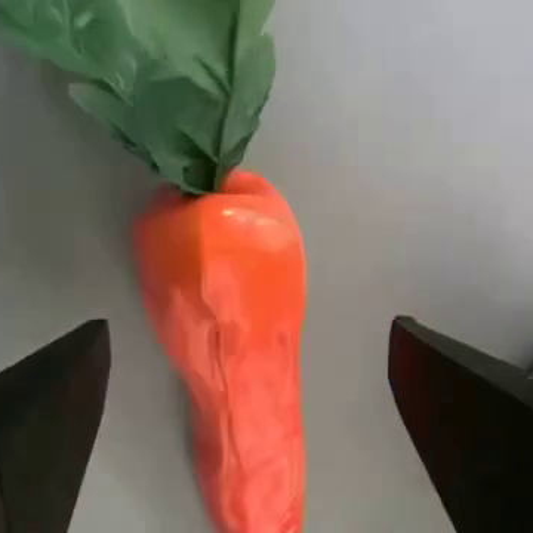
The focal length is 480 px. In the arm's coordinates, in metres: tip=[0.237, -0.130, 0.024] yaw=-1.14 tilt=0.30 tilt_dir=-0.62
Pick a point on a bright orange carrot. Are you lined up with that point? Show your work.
Bright orange carrot: pixel (231, 356)
Going straight down, the gripper lands at: (248, 331)
Offset right in the picture: about -0.004 m
Offset up in the picture: about -0.006 m
Picture right, in the arm's axes = (cos(yaw), sin(yaw)) = (cos(-1.14), sin(-1.14)) = (0.418, -0.909)
Picture up, in the arm's axes = (-sin(yaw), cos(yaw)) = (0.909, 0.418)
Move = offset right * picture right + offset up * picture up = -0.004 * (0.418, -0.909) + (-0.006) * (0.909, 0.418) = (-0.007, 0.001) m
New position = tip + move = (0.237, -0.130) + (-0.007, 0.001) = (0.230, -0.129) m
Length of the move = sqrt((-0.007)^2 + 0.001^2) = 0.007 m
Lined up (within 0.02 m)? 0.007 < 0.02, so yes
